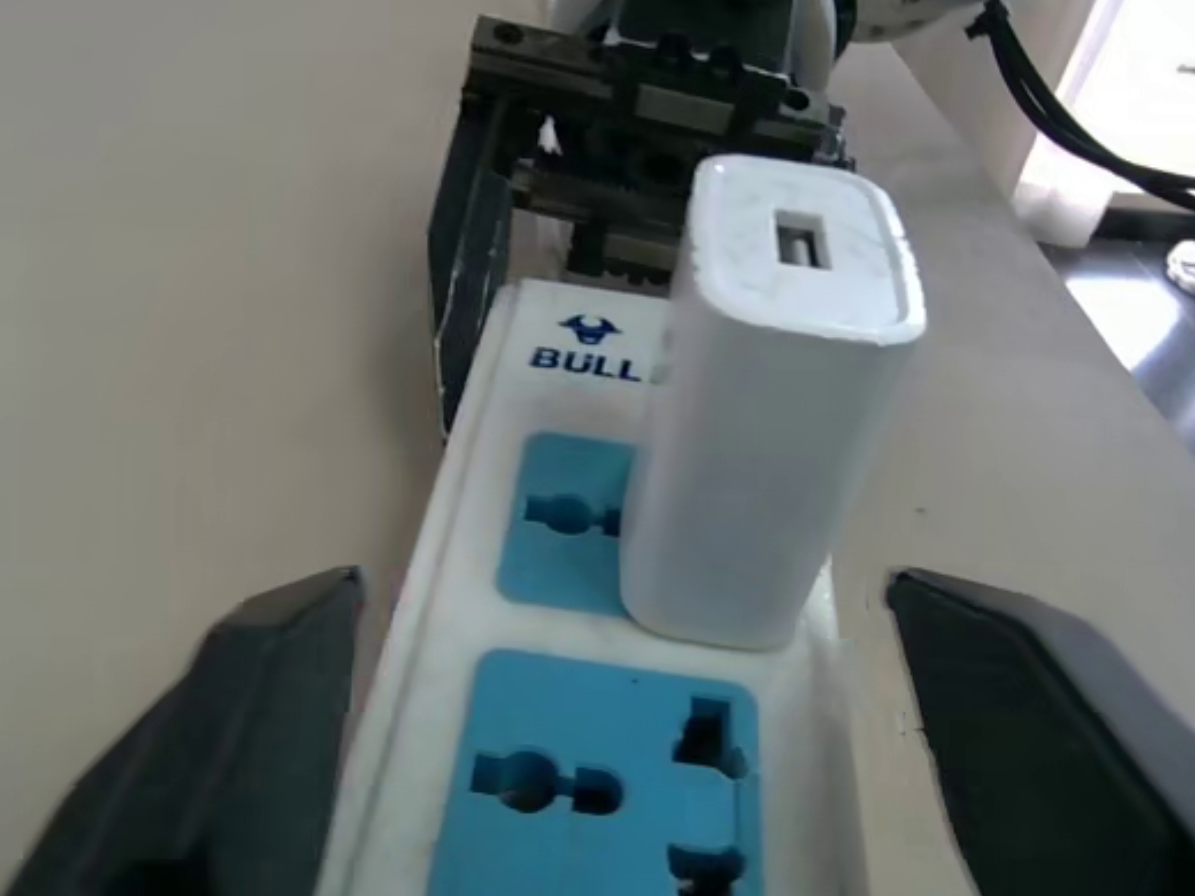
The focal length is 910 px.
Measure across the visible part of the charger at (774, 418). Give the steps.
Physical size ≈ 5.5 cm
Edge pixels: (727, 647), (826, 168)
Size in the image = √((826 − 727)² + (647 − 168)²) = 489 px
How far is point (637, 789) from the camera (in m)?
0.091
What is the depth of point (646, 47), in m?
0.163
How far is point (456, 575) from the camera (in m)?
0.110
